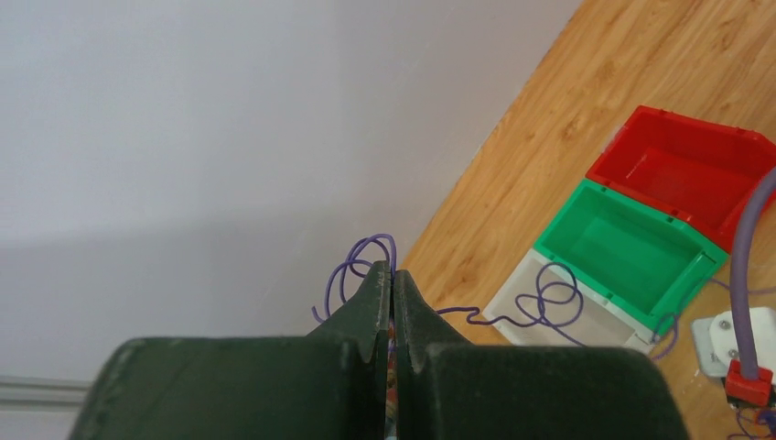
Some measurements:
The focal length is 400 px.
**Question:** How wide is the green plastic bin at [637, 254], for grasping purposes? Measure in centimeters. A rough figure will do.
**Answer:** About 12 cm.

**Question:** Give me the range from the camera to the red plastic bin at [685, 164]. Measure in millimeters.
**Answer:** About 538 mm.

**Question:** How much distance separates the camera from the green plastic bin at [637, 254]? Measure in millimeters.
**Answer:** About 538 mm.

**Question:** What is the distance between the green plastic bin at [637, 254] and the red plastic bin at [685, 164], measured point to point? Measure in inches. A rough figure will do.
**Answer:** About 6 in.

